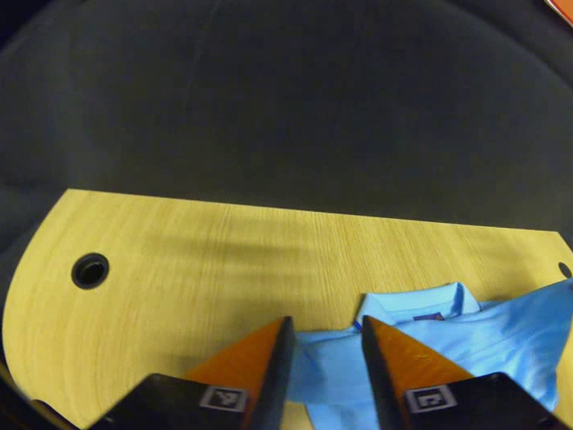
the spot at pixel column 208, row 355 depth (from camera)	8 in.
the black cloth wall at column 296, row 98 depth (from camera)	8 in.
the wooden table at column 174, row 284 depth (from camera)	10 in.
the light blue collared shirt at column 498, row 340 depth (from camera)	8 in.
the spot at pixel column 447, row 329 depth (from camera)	9 in.
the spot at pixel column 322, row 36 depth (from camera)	6 in.
